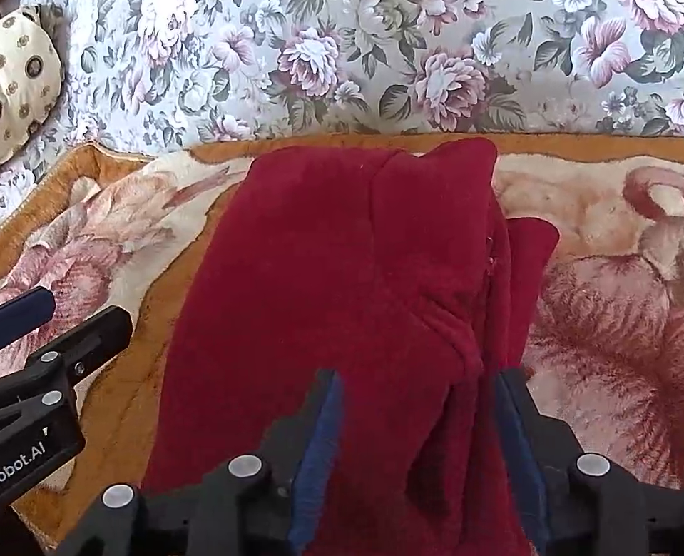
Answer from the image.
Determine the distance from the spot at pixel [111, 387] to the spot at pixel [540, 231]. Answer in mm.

~323 mm

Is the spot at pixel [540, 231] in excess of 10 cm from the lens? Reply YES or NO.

YES

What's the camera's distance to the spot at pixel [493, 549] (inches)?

~5.6 in

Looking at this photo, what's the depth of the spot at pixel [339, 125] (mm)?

~471 mm

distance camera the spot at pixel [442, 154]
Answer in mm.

~239 mm

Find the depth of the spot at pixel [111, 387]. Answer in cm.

~29.5 cm

